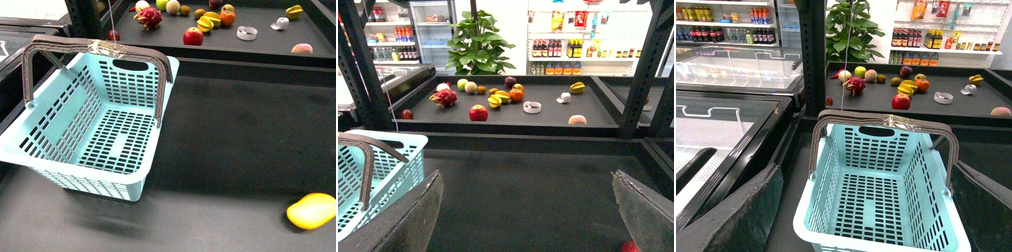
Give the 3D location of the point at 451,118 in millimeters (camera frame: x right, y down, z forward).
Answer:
(-289, -54, 1105)

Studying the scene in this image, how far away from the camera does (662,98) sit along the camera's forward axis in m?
0.768

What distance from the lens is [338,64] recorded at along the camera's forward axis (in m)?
0.761

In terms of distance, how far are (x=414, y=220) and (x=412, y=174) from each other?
524 millimetres

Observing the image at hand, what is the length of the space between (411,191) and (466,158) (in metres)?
0.749

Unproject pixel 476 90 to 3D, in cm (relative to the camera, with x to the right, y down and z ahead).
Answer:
(-20.1, -25.9, 142.6)

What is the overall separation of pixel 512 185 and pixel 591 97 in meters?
0.890

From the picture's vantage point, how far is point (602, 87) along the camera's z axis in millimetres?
1285

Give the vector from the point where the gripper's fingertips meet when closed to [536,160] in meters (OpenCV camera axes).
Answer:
(0.106, 0.100, 0.689)

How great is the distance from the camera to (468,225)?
1.874ft

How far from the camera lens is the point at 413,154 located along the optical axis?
0.539 metres

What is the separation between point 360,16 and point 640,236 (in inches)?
39.77

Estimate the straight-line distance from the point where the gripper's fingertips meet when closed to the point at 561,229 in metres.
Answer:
0.535

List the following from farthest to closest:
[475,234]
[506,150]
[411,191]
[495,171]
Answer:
[506,150]
[495,171]
[475,234]
[411,191]

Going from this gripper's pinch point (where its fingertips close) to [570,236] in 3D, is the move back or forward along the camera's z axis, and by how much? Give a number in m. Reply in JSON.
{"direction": "forward", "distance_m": 0.435}

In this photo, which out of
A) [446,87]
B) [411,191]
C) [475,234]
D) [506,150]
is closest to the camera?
[411,191]

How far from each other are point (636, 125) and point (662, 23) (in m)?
0.357

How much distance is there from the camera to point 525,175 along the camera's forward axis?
2.393ft

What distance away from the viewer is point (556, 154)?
815 mm

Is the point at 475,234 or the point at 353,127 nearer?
the point at 475,234

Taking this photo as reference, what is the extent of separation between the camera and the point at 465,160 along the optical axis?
31.70 inches

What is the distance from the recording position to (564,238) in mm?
534

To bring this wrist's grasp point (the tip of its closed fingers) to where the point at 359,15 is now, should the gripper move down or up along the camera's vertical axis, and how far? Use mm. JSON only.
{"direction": "up", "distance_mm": 425}

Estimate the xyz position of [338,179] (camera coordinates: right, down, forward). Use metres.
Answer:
(-0.479, 0.144, 0.592)

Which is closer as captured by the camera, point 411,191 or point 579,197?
point 411,191

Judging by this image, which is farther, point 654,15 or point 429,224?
point 654,15

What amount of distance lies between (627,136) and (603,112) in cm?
31.6
